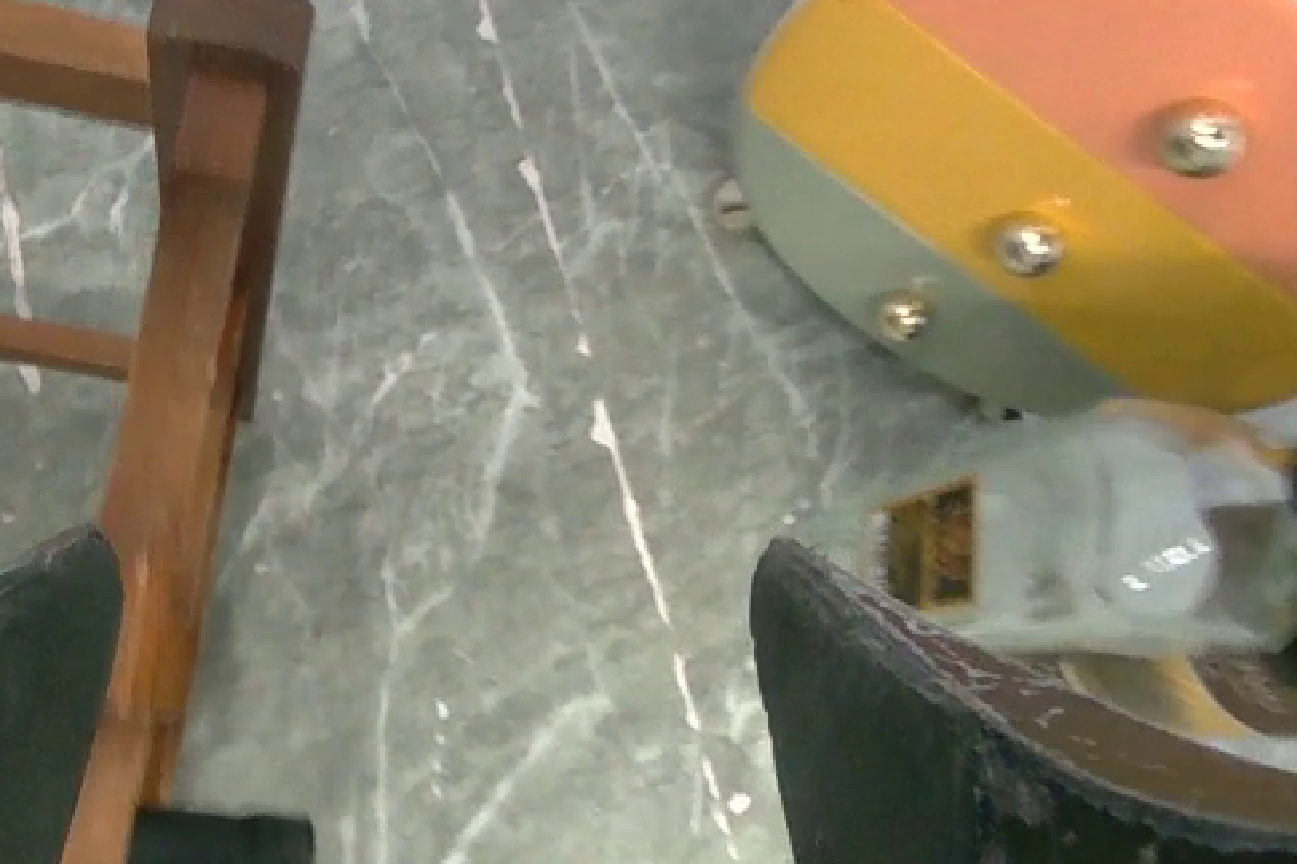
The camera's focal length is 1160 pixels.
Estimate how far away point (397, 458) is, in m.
0.47
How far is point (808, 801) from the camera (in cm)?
12.3
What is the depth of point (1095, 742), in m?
0.08
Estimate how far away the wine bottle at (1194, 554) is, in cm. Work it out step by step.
True span ≈ 7.0 cm
Endpoints: (1192, 409), (1196, 650)
Span in the image = √((1196 − 1192)² + (650 − 409)²) = 241 px
Distance from the camera = focal length × true span ÷ span in the image = 1160 × 7.0 ÷ 241 = 33.7 cm
